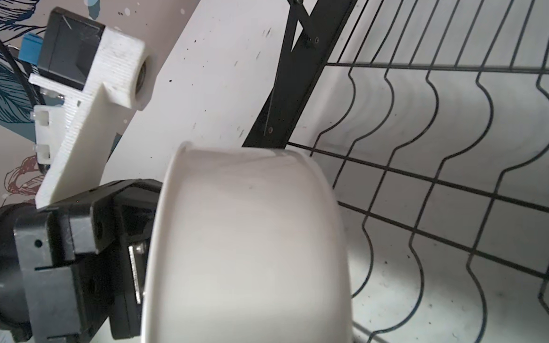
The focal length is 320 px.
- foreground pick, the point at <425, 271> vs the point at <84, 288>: The point at <84, 288>.
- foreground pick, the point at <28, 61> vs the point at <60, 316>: The point at <60, 316>.
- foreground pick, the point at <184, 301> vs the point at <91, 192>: The point at <184, 301>.
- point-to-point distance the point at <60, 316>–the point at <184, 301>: 0.084 metres.
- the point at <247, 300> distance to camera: 0.074 metres.
